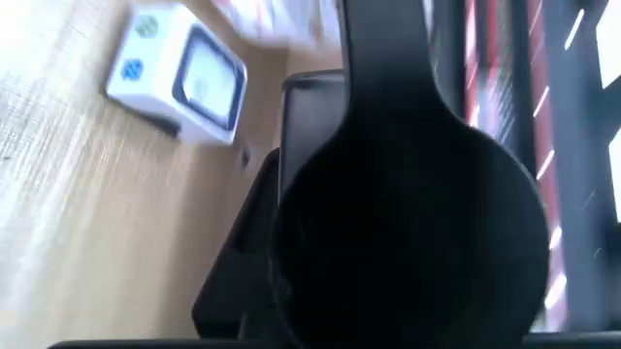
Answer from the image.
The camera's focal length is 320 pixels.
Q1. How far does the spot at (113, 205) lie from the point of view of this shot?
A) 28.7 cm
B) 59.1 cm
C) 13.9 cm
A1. A

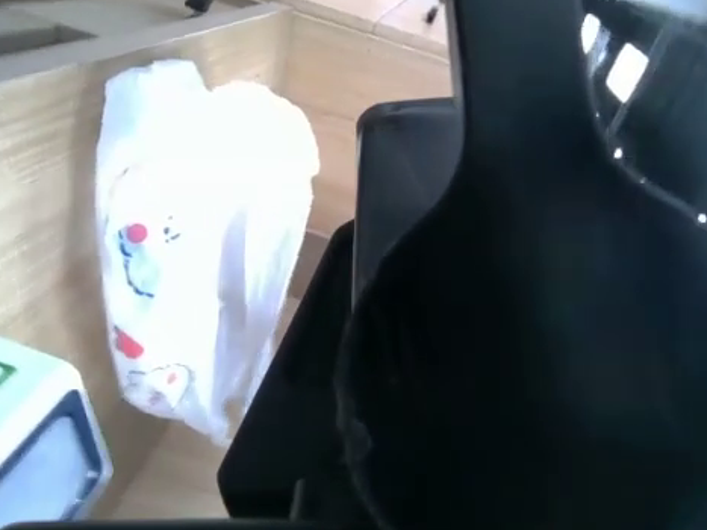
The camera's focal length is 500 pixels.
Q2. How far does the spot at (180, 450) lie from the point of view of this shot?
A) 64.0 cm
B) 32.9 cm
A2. A

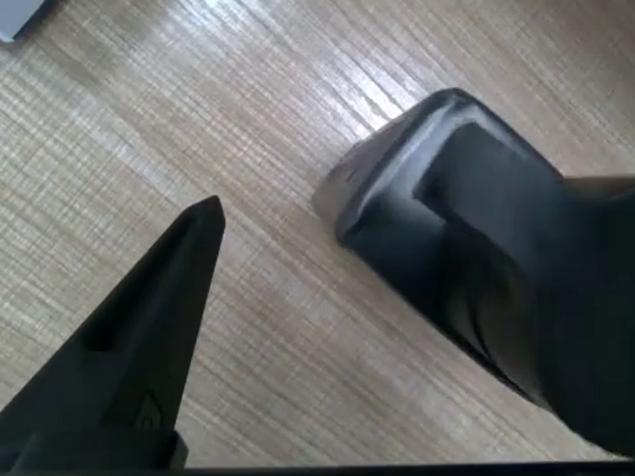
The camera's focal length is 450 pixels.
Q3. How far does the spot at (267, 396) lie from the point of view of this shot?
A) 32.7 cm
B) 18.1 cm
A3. B

